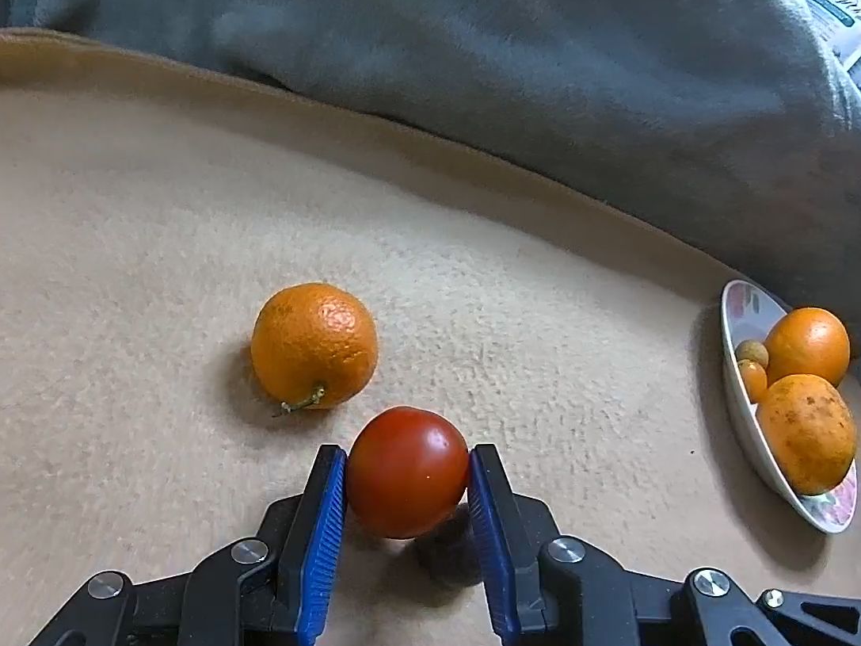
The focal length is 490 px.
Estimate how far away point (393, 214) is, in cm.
20.2
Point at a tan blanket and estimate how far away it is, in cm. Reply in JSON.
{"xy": [23, 399], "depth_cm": 10.6}
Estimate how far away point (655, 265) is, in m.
0.265
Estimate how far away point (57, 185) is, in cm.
14.4
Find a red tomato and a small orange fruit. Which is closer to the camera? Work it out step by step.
Red tomato: pixel (410, 460), depth ≈ 10.9 cm
Small orange fruit: pixel (806, 342), depth ≈ 22.8 cm
Comparison: 10.9 < 22.8
Closer: red tomato
